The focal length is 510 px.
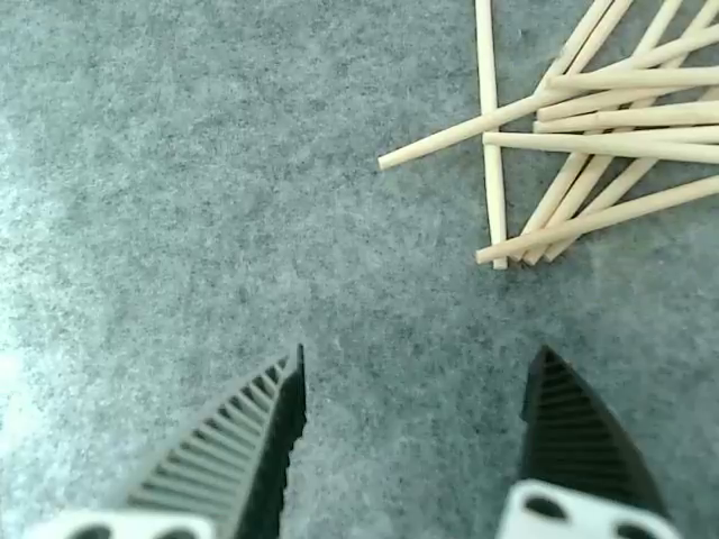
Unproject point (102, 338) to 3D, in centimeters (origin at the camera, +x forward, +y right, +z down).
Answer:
(15.7, -7.6, 2.3)

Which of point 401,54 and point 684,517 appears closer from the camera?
point 684,517

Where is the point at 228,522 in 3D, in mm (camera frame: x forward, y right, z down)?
(74, -17, 37)

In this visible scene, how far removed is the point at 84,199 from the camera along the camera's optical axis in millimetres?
170

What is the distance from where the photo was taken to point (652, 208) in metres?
0.141

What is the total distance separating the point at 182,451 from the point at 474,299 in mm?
89

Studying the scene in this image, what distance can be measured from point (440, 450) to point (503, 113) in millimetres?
99

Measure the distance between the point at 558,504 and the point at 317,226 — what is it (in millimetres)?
103

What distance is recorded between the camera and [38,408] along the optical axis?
0.153 meters

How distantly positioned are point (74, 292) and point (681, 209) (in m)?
0.183

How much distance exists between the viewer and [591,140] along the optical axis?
14.7cm

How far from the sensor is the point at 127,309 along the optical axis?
158mm

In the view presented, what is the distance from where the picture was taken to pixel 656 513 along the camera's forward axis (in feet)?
0.250

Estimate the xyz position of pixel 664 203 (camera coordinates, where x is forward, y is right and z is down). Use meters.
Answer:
(0.141, 0.086, -0.017)

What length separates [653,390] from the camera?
13.4 cm

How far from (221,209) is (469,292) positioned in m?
0.081

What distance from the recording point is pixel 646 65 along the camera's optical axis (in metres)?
0.154

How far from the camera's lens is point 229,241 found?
0.523 feet

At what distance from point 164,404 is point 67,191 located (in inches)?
3.14

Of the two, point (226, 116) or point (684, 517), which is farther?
point (226, 116)
